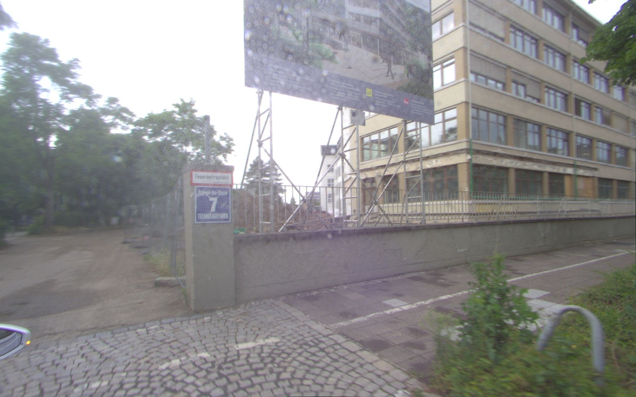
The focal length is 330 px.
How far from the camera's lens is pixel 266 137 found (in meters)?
5.71

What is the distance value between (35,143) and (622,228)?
3825cm

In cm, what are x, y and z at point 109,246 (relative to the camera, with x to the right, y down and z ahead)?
(-1011, 198, 1576)

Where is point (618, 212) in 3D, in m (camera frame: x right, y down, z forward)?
(12.60, 0.32, 13.64)

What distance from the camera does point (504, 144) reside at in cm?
2664

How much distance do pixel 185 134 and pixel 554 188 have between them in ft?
121

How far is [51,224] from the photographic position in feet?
81.8

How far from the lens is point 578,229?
11.2 meters

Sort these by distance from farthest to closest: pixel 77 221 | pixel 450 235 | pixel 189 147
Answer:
pixel 77 221
pixel 189 147
pixel 450 235

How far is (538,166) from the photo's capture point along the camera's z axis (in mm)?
28736

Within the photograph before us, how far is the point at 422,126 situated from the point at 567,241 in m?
6.99

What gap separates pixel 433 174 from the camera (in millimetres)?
30330

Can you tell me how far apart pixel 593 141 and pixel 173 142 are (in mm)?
43628

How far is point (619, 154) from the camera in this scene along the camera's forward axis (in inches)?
1689

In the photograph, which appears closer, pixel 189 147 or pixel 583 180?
pixel 189 147

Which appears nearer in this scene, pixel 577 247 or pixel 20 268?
pixel 20 268

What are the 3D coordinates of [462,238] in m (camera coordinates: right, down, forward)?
(3.44, 0.78, 7.74)

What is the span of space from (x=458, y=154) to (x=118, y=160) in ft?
113

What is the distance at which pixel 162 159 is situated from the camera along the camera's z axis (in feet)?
107

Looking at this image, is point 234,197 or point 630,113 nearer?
point 234,197

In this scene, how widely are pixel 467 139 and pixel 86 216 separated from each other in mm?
36618

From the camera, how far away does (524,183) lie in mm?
31047

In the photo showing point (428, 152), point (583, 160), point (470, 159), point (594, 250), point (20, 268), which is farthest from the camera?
point (583, 160)
